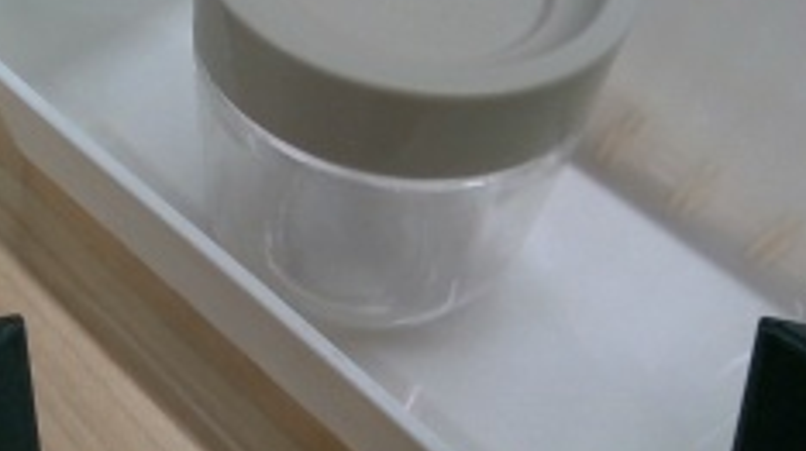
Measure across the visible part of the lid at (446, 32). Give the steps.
True size ≈ 7.3 cm
Edges: (198, 32), (625, 32)
Size in pixels = 625 - 198 = 427 px
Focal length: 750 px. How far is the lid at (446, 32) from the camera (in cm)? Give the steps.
Depth = focal length · true size / size in pixels = 750 · 7.3 / 427 = 12.8 cm
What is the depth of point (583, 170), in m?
0.23
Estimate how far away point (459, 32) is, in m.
0.13
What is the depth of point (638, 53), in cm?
20.6
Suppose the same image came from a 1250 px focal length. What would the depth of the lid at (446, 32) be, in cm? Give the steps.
Depth = focal length · true size / size in pixels = 1250 · 7.3 / 427 = 21.4 cm
